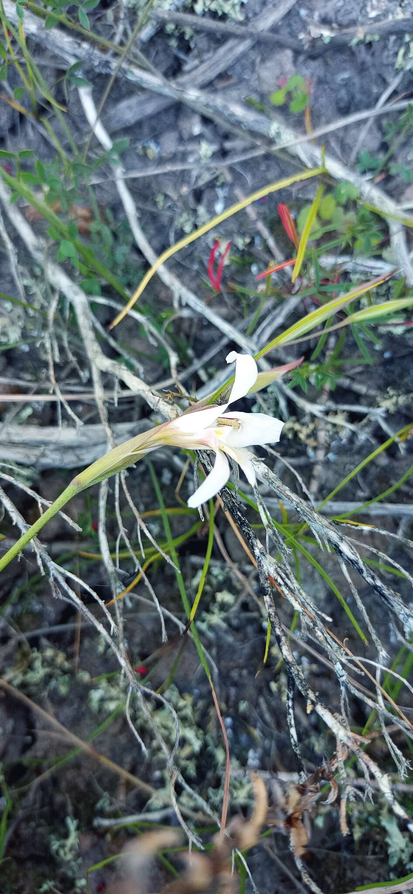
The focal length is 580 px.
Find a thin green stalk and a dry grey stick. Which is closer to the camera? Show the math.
Thin green stalk: pixel (205, 562), depth ~ 21.0 cm
Dry grey stick: pixel (143, 238), depth ~ 26.1 cm
Compare the depths: 21.0 < 26.1
Closer: thin green stalk
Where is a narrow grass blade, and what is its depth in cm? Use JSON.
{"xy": [208, 228], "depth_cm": 21.4}
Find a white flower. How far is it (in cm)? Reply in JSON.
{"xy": [199, 438], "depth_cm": 16.7}
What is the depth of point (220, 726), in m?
0.243
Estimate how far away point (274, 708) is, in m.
0.244
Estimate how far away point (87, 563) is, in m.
0.254
